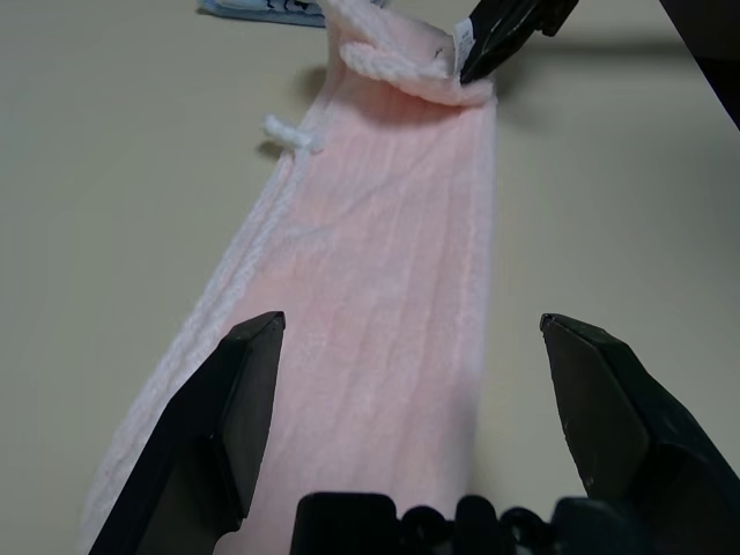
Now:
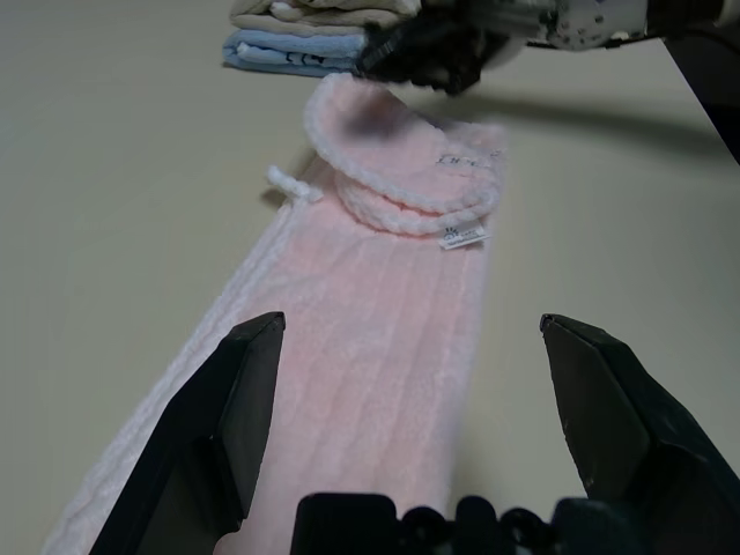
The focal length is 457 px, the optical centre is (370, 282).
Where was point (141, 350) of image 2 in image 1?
[157, 309]
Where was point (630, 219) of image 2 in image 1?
[633, 156]
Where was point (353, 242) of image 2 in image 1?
[362, 190]
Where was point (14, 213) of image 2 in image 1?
out of view
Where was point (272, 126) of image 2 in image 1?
[260, 76]
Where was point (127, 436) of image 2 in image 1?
[156, 392]
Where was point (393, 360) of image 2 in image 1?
[415, 303]
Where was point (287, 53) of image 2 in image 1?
[267, 0]
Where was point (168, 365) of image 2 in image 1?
[187, 322]
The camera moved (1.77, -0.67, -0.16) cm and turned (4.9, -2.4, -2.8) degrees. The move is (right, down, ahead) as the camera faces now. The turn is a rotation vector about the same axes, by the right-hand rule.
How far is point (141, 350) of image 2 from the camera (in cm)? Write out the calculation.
Match in image 1: (157, 309)
Lens distortion: small
With the camera's turn undone = (157, 309) rotated by (-4.9, 2.4, 2.8) degrees = (176, 338)
Shift in x = 176 - 141 = 35 px
Pixels from centre = 176 - 370 = -194 px
Depth = (focal length · move right - pixels from centre · move ahead) / shift = (457 · 1.77 - (-194) · (-0.16)) / 35 = (808.89 - 31.04) / 35 = 777.85 / 35 = 22.2 cm
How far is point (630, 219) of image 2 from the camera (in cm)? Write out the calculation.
Match in image 1: (633, 156)
Lens distortion: small
With the camera's turn undone = (633, 156) rotated by (-4.9, 2.4, 2.8) degrees = (659, 208)
Shift in x = 659 - 630 = 29 px
Pixels from centre = 659 - 370 = 289 px
Depth = (focal length · move right - pixels from centre · move ahead) / shift = (457 · 1.77 - 289 · (-0.16)) / 29 = (808.89 - (-46.24)) / 29 = 855.13 / 29 = 29.5 cm
